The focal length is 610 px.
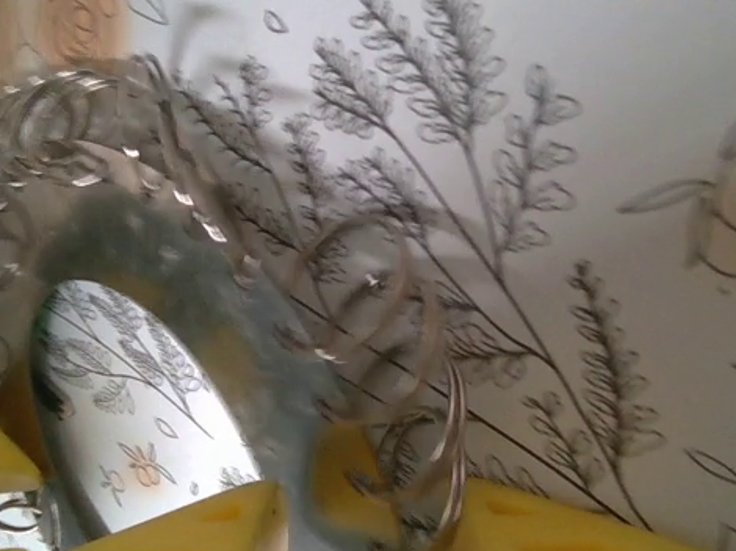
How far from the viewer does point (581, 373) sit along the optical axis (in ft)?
0.257

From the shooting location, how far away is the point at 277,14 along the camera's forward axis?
0.092 m

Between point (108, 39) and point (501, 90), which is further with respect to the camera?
point (108, 39)

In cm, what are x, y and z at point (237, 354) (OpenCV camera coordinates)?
(-2.4, 1.5, 11.4)

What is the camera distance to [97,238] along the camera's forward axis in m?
0.131

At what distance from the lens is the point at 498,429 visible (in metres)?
0.087

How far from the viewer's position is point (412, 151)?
0.277ft

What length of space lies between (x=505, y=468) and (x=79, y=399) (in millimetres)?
111

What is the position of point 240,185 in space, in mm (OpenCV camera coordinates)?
(-22, -15, 104)

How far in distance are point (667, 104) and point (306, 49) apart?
0.050 meters

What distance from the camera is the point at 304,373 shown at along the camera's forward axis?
0.346 feet

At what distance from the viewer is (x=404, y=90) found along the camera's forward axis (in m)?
0.083

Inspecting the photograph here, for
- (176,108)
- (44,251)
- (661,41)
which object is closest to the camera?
(661,41)

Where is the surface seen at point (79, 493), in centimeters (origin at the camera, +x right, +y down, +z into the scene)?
(-7.8, 5.9, 16.3)

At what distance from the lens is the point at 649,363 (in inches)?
2.89

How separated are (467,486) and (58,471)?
13.1 cm

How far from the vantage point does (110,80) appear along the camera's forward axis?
0.117 m

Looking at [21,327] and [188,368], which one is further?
[21,327]

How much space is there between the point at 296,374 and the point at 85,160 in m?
0.066

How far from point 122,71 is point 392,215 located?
0.208 ft

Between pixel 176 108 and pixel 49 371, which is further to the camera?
pixel 49 371

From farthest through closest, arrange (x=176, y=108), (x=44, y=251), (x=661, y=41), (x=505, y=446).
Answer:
1. (x=44, y=251)
2. (x=176, y=108)
3. (x=505, y=446)
4. (x=661, y=41)
